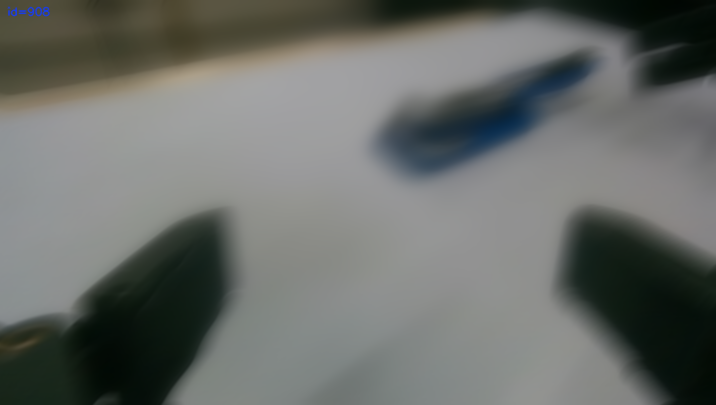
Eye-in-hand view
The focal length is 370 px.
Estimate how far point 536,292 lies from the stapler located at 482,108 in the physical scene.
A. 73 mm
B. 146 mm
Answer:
B
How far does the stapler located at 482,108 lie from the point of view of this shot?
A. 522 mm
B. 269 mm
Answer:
B
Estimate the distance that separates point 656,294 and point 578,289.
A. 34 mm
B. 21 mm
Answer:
B
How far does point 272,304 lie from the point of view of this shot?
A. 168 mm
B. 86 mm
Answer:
A
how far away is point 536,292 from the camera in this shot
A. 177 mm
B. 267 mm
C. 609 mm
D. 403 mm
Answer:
A
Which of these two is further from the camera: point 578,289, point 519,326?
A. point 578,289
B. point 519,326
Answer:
B
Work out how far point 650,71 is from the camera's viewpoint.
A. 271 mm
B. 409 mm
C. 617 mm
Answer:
A
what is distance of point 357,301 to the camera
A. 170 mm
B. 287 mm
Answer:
A
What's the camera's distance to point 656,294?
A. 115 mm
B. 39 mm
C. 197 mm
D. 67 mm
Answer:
D
